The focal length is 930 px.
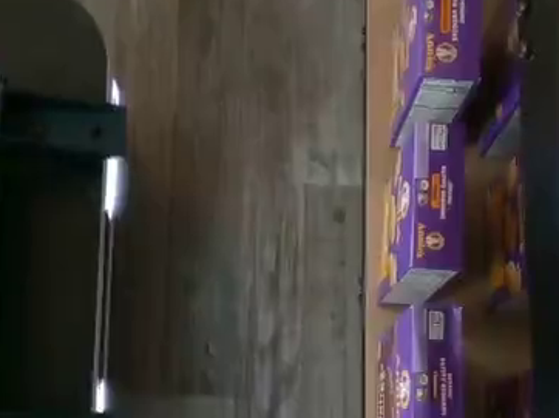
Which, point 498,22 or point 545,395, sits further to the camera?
point 498,22

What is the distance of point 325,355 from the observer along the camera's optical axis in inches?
41.55

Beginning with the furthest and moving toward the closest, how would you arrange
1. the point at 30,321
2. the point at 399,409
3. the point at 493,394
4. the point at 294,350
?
the point at 294,350 > the point at 493,394 > the point at 399,409 > the point at 30,321

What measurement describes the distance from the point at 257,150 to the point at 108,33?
0.764 feet

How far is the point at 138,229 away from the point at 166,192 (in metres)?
0.054

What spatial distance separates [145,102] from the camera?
1.132m

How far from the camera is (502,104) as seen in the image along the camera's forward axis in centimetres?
94.6

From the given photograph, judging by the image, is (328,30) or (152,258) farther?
(328,30)

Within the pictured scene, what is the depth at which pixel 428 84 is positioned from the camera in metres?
0.866

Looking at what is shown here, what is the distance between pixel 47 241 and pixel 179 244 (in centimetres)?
35.3

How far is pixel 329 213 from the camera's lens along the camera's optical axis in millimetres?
1101

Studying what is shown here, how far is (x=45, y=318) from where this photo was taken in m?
0.723

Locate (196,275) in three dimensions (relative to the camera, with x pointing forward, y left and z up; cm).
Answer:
(107.5, 9.5, -7.6)

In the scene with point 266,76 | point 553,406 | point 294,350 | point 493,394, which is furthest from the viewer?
point 266,76

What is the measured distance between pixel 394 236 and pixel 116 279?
349mm

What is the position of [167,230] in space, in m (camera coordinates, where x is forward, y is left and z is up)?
(1.089, 0.130, -0.025)

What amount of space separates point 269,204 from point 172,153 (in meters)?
0.131

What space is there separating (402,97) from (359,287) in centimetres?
24.1

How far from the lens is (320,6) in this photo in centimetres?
117.7

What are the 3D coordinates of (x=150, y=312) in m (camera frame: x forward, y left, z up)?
(1.061, 0.145, -0.117)

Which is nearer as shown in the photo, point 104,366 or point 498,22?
point 104,366

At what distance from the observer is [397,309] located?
0.996 m

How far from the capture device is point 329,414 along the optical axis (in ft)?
3.404
